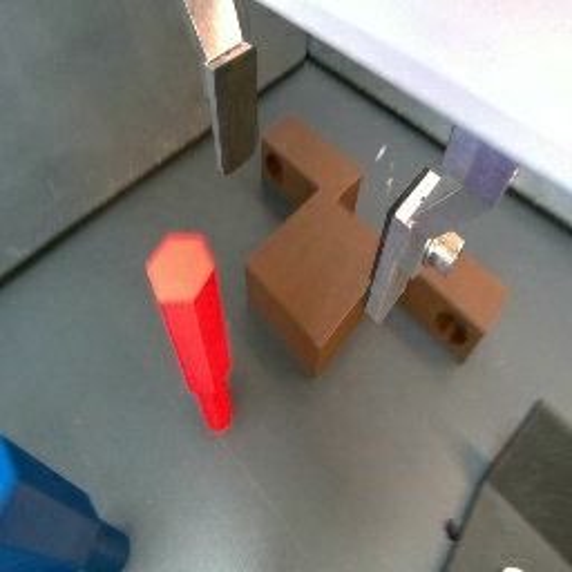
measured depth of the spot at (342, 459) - 188 mm.
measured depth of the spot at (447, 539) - 172 mm.
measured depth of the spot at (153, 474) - 182 mm.
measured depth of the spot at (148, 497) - 177 mm.
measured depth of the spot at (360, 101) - 335 mm.
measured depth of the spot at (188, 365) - 139 mm.
